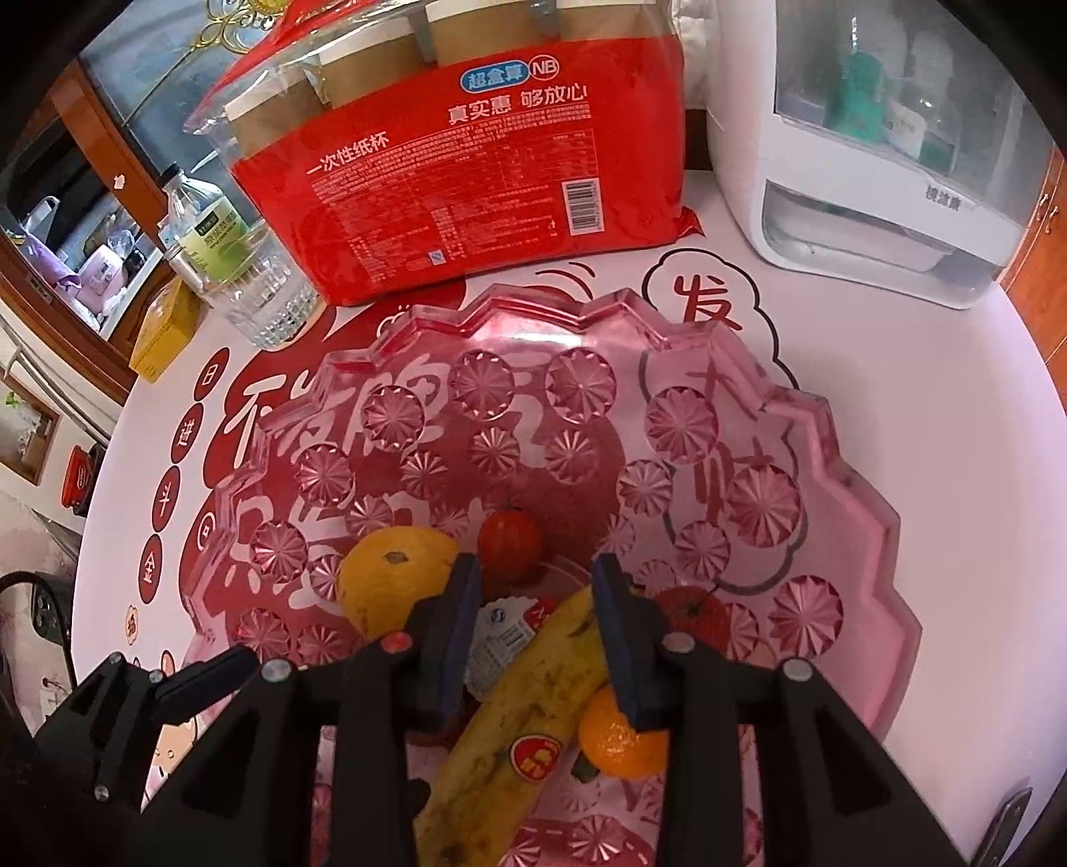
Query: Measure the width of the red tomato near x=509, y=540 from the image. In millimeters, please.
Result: The red tomato near x=509, y=540: about 26 millimeters.
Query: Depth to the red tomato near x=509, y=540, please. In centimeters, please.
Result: 16.2 centimeters from the camera.
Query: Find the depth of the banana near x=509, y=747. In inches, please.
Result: I'd say 4.4 inches.
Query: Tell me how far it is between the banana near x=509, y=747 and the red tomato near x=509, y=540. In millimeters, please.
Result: It's about 82 millimeters.
